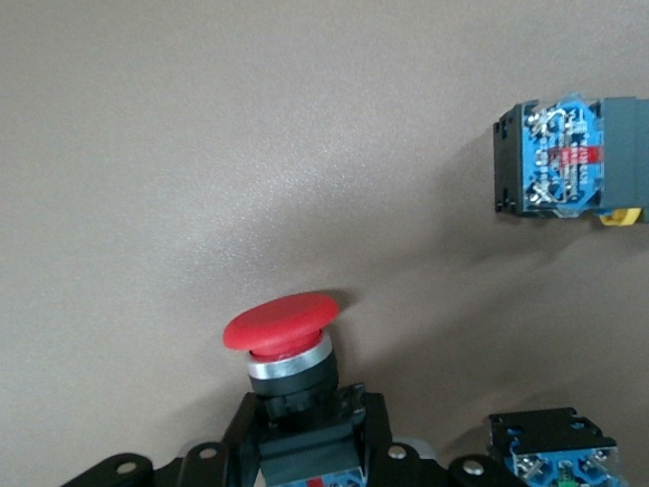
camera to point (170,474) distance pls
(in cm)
11.5 cm.

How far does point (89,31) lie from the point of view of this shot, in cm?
16.1 cm.

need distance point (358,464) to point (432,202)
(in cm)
9.2 cm.

